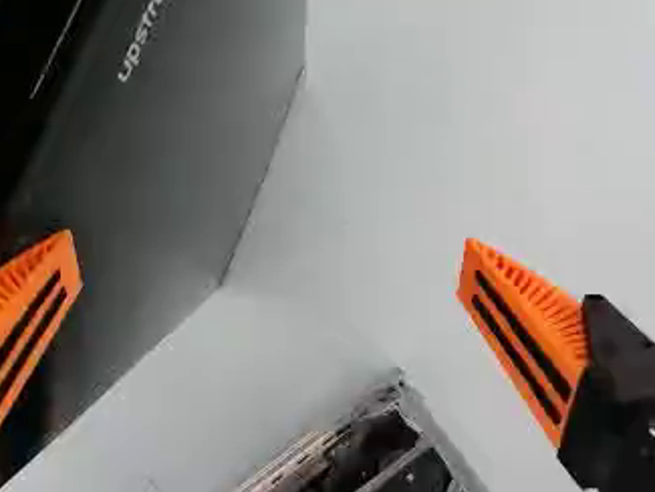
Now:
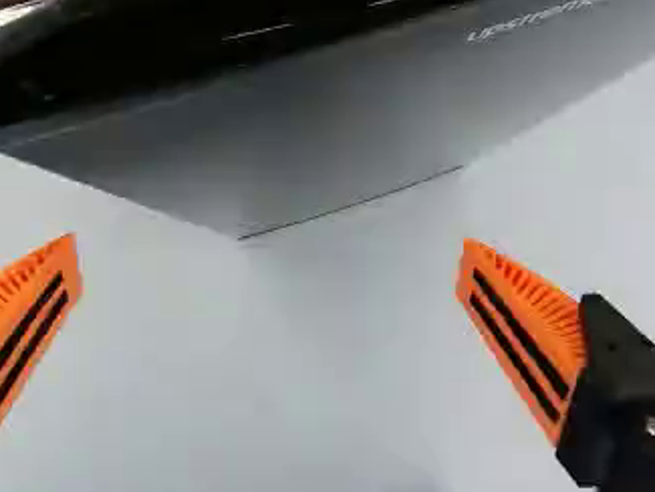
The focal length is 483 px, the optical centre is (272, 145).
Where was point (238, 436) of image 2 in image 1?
[184, 393]
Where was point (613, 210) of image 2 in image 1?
[447, 56]
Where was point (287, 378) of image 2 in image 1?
[208, 323]
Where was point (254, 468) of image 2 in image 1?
[209, 415]
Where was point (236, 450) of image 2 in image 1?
[187, 406]
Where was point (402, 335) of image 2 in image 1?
[298, 243]
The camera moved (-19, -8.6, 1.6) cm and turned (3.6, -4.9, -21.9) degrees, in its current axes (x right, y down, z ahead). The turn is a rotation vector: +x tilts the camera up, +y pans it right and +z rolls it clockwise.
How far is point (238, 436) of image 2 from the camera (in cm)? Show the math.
Same point in image 1: (184, 393)
Lens distortion: small
With the camera's turn undone = (184, 393) rotated by (-3.6, 4.9, 21.9) degrees = (131, 382)
Parallax in x = 131 - 238 = -107 px
Pixels from centre = 131 - 272 = -141 px
Depth = (focal length * move right - pixels from centre * move ahead) / parallax = (483 * (-19) - (-141) * 1.6) / (-107) = (-9177 - (-225.6)) / (-107) = -8951.4 / (-107) = 83.7 cm
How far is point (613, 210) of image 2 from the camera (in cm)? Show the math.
Same point in image 1: (447, 56)
Lens distortion: small
With the camera's turn undone = (447, 56) rotated by (-3.6, 4.9, 21.9) degrees = (509, 165)
Parallax in x = 509 - 613 = -104 px
Pixels from centre = 509 - 272 = 237 px
Depth = (focal length * move right - pixels from centre * move ahead) / parallax = (483 * (-19) - 237 * 1.6) / (-104) = (-9177 - 379.2) / (-104) = -9556.2 / (-104) = 91.9 cm
